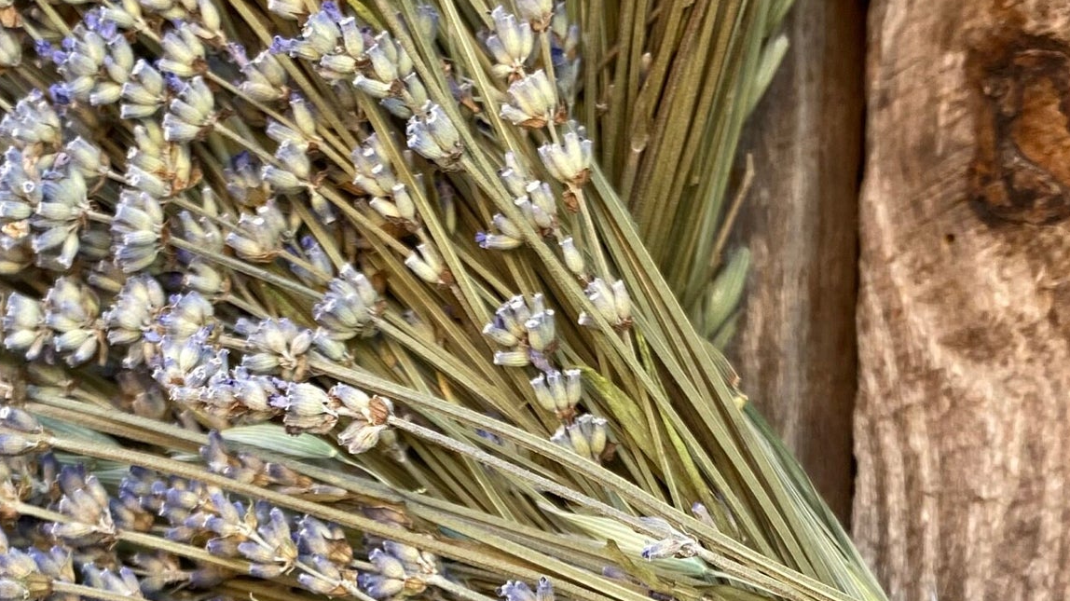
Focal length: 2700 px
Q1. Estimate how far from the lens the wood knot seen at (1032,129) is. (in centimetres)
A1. It's about 37.8 cm away.

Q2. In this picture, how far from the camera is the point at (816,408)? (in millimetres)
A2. 403 mm, roughly.

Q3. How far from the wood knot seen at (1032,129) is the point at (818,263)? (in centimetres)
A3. Somewhere around 3.9 cm.

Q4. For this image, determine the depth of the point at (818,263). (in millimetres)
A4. I'd say 402 mm.

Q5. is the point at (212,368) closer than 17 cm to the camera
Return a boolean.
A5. False

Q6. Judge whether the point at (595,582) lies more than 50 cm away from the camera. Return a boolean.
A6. False

